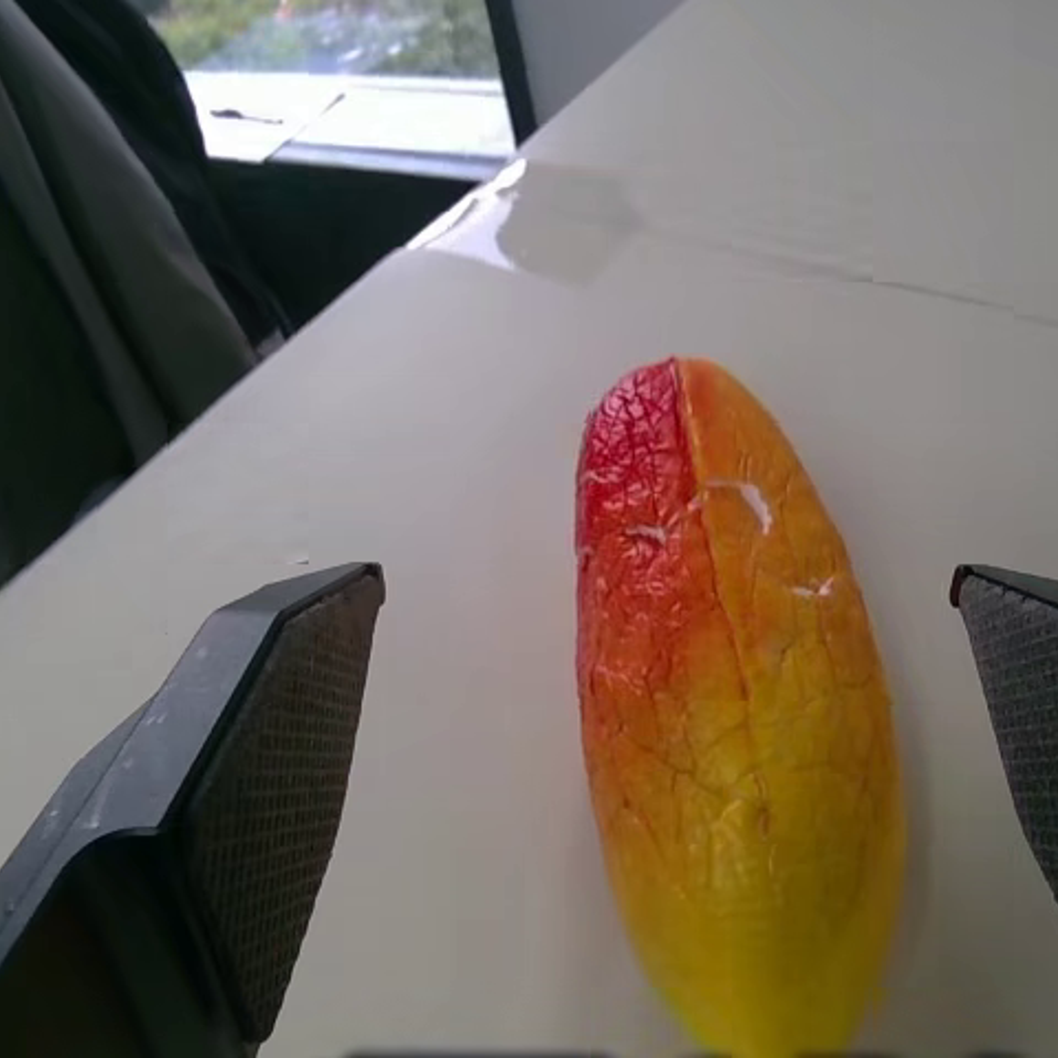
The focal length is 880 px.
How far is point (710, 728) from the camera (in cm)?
12.0
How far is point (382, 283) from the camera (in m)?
0.300
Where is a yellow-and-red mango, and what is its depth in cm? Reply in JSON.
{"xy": [746, 706], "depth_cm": 11.9}
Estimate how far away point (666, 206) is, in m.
0.306
